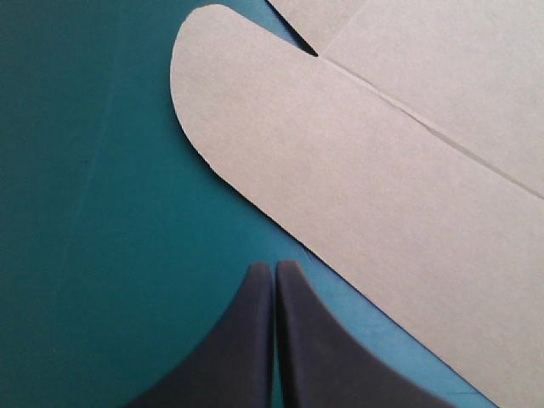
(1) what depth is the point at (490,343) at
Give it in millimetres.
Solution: about 194 mm
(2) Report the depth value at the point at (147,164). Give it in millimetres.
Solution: about 256 mm
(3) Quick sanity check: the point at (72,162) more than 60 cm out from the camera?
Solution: no
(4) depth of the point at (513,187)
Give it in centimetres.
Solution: about 21.8 cm
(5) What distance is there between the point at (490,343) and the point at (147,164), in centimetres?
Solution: about 20.4 cm
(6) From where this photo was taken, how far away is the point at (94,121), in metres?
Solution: about 0.274 m
